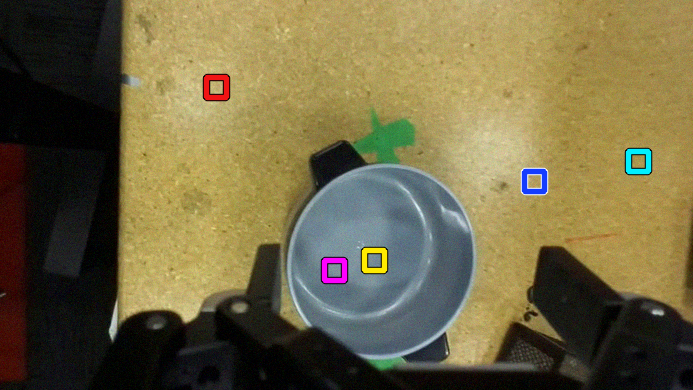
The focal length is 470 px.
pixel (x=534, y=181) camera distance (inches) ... 15.5
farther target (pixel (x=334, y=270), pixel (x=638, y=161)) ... pixel (x=638, y=161)
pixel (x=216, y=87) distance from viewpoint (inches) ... 12.8
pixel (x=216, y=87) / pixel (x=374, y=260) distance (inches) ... 6.9
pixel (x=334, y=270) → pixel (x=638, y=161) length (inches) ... 10.9
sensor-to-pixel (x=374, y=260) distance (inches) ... 14.4
